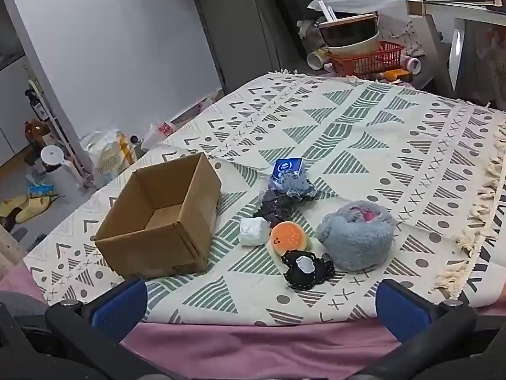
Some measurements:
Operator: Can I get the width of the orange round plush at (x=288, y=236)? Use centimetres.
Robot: 4.7 centimetres
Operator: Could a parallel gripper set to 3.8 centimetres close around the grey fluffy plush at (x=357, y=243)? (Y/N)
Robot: N
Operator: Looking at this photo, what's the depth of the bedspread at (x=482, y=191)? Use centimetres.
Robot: 48.5 centimetres
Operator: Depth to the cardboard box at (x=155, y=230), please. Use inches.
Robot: 18.4 inches
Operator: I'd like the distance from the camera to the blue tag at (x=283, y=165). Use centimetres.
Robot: 60.4 centimetres
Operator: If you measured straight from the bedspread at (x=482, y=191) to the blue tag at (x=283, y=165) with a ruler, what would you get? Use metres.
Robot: 0.336 metres
